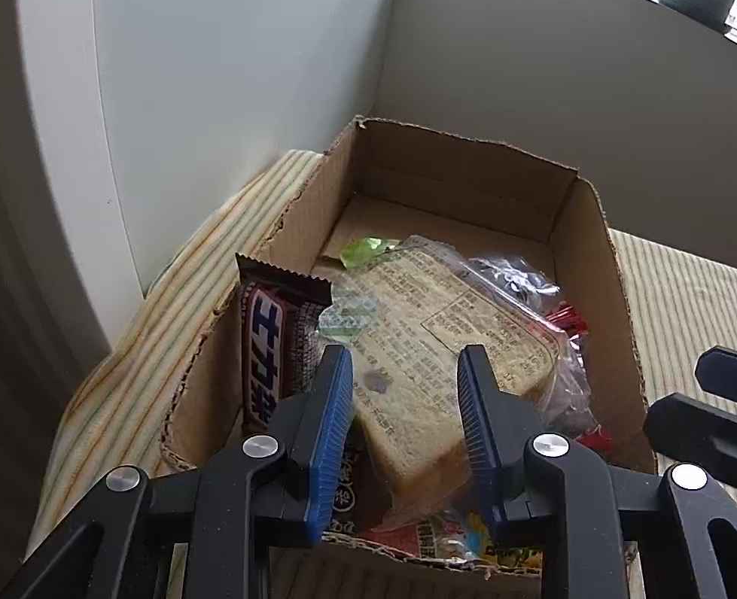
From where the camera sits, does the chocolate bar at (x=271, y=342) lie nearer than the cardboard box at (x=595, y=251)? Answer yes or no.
yes
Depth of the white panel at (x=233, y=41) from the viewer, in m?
roughly 0.234 m
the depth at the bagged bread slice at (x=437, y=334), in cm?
roughly 17.8 cm
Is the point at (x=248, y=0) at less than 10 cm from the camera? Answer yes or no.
no
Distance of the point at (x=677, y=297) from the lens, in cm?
roughly 30.4 cm
